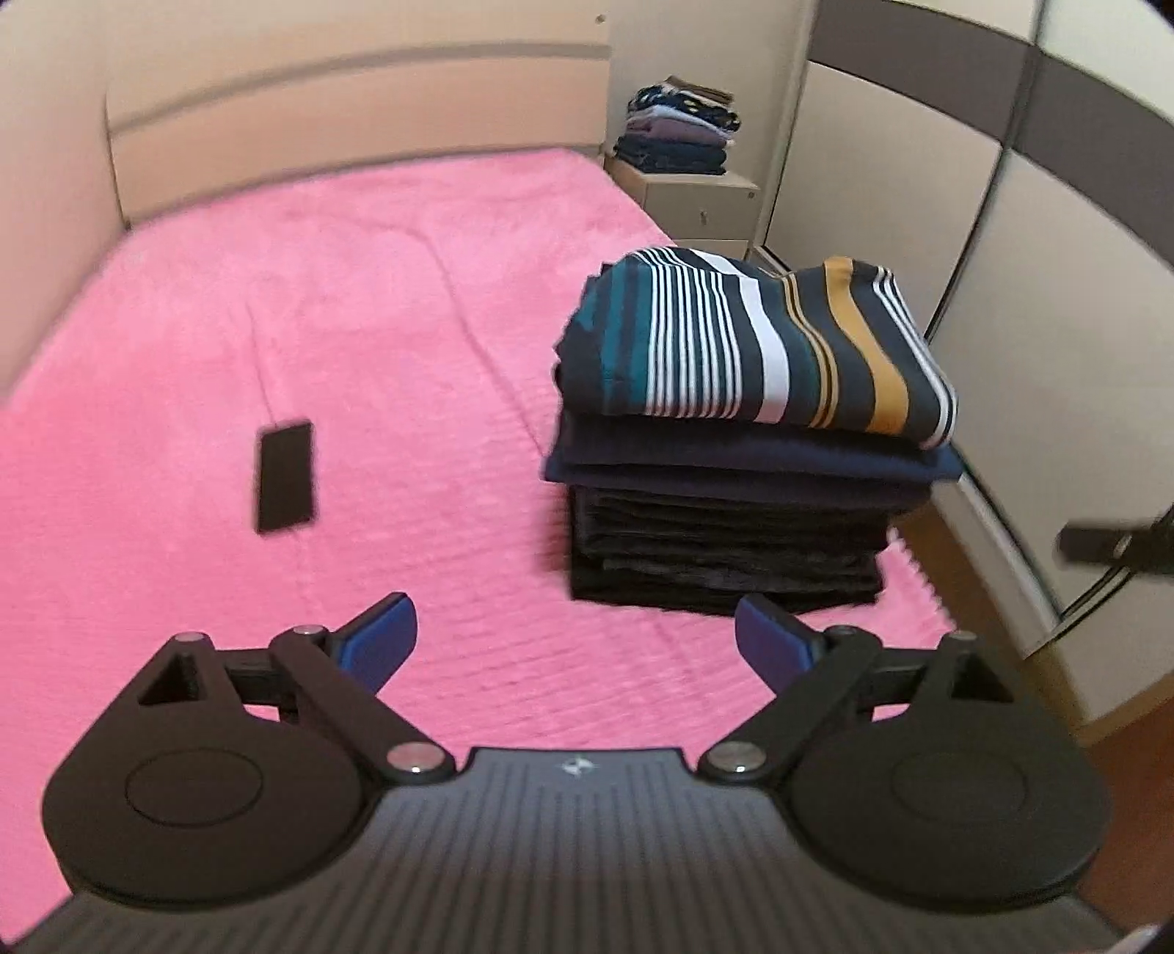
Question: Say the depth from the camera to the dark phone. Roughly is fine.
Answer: 631 mm

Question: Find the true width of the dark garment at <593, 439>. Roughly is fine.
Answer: 36 mm

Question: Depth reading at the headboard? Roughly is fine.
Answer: 1194 mm

